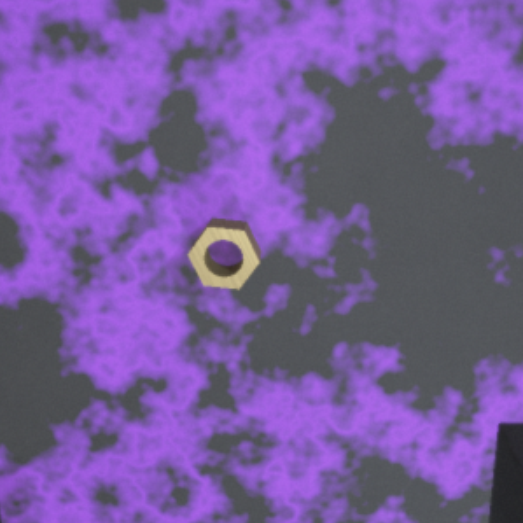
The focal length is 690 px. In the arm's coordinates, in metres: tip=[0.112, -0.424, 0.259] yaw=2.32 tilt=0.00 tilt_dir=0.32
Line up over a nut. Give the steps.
Nut: pixel (217, 270)
Spot straight below the gripper: (280, 202)
Gap right in the picture ≈ -0.026 m
Gap up in the picture ≈ -0.028 m
Picture right, in the arm's axes = (cos(yaw), sin(yaw)) = (cos(2.32), sin(2.32)) = (-0.681, 0.732)
Picture up, in the arm's axes = (-sin(yaw), cos(yaw)) = (-0.732, -0.681)
Move = gap right × picture right + gap up × picture up = -0.026 × (-0.681, 0.732) + (-0.028) × (-0.732, -0.681) = (0.038, 0.000) m
New position = tip + move = (0.112, -0.424) + (0.038, 0.000) = (0.150, -0.424) m
Length of the move = √(0.038² + 0.000²) = 0.038 m
Lined up already (within 0.02 m)? 0.038 ≥ 0.02, so no
